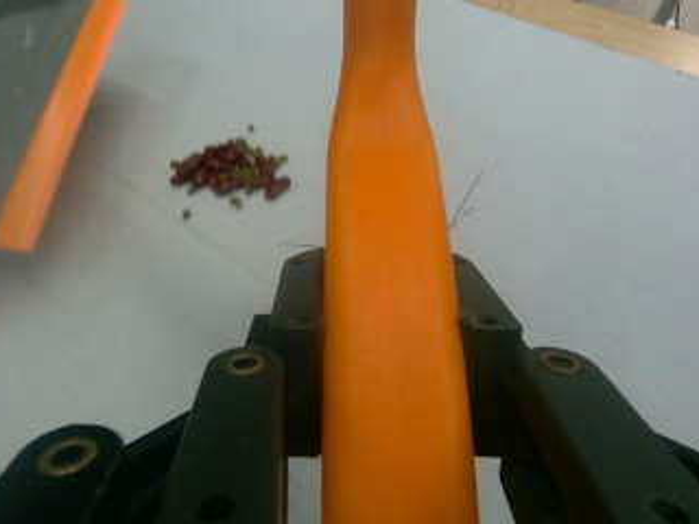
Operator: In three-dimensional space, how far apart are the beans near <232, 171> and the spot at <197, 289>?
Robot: About 76 millimeters
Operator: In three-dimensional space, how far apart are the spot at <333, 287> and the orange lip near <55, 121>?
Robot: About 204 millimeters
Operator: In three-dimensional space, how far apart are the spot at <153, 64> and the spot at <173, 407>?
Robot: About 256 millimeters
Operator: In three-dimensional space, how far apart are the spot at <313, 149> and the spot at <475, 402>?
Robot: About 227 millimeters
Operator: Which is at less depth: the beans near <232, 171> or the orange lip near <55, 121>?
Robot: The orange lip
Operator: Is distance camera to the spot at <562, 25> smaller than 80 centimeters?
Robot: Yes
